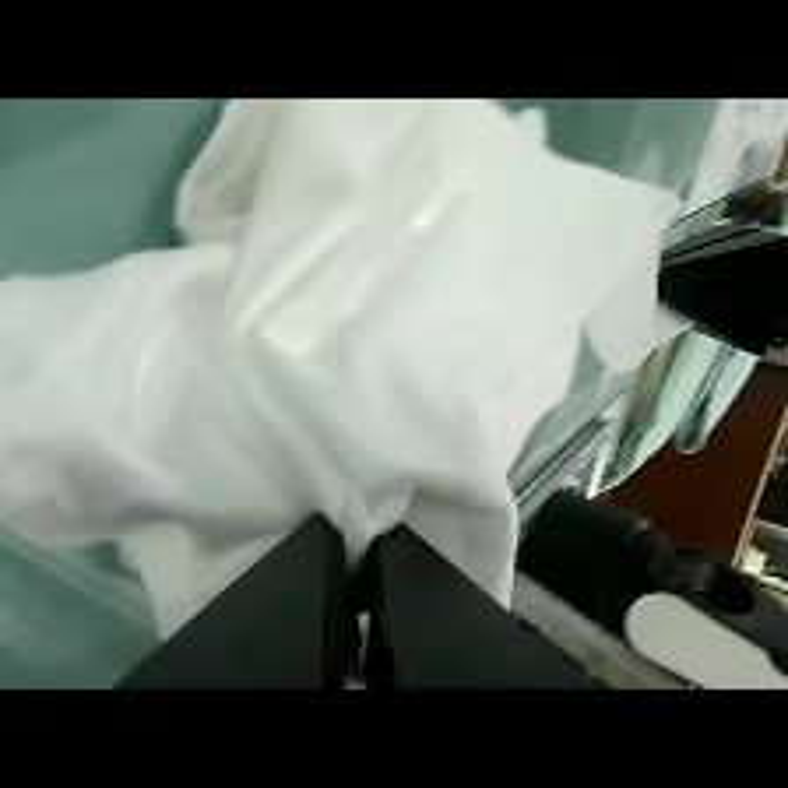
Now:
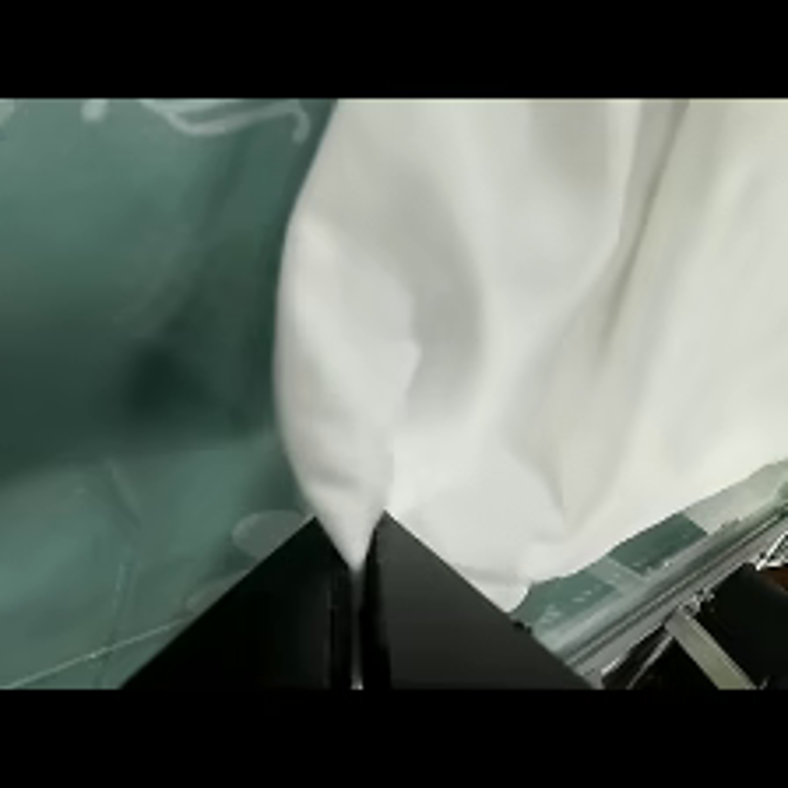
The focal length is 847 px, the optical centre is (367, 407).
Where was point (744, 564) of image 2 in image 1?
[552, 501]
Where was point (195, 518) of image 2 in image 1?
out of view
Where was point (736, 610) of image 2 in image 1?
[555, 550]
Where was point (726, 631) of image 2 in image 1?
[551, 575]
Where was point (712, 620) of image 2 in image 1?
[535, 570]
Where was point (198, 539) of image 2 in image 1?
out of view
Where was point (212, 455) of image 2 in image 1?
out of view
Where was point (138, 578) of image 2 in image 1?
out of view
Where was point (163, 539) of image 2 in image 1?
out of view
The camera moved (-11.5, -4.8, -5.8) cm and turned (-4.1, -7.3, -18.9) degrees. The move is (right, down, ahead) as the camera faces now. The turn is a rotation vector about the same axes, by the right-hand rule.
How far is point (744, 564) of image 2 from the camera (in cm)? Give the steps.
Match in image 1: (552, 501)
Lens distortion: small
Without the rotation = (552, 501) rotated by (4.1, 7.3, 18.9) degrees = (633, 517)
Parallax in x = 633 - 744 = -111 px
Pixels from centre = 633 - 367 = 266 px
Depth = (focal length * move right - pixels from centre * move ahead) / parallax = (847 * (-11.5) - 266 * (-5.8)) / (-111) = (-9740.5 - (-1542.8)) / (-111) = -8197.7 / (-111) = 73.9 cm
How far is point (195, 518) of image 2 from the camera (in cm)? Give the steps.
Match in image 1: out of view, so can't triangulate
Depth by eye: about 17.9 cm
